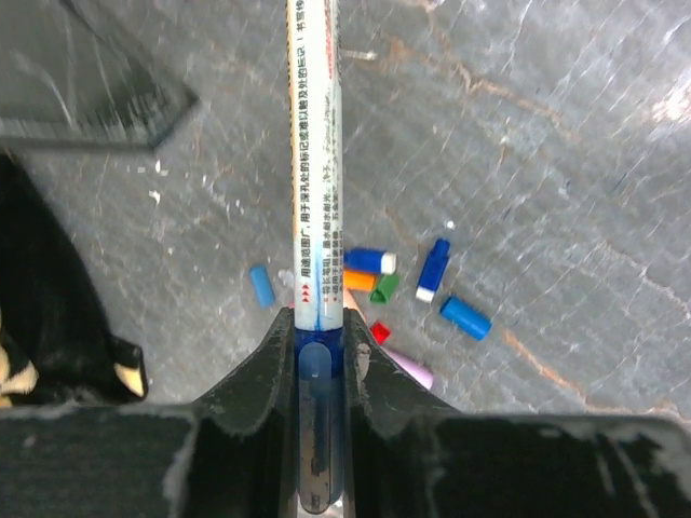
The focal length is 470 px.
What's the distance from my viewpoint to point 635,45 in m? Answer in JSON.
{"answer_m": 0.227}

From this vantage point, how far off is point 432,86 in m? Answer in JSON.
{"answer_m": 0.264}

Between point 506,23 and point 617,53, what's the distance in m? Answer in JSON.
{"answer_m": 0.055}

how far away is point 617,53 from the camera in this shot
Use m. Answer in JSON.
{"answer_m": 0.231}

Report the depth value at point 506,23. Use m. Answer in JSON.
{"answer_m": 0.241}

